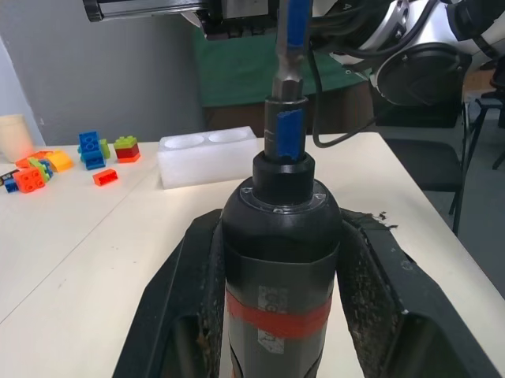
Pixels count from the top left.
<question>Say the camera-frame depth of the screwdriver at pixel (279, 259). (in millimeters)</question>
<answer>Approximately 72 mm.</answer>
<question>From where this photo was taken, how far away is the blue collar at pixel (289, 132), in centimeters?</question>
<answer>Roughly 7.0 cm from the viewpoint.</answer>
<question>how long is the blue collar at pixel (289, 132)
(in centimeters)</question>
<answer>Probably 1.0 cm.</answer>
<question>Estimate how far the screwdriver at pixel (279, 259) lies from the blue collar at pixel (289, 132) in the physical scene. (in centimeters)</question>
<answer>Straight line: 2.9 cm.</answer>
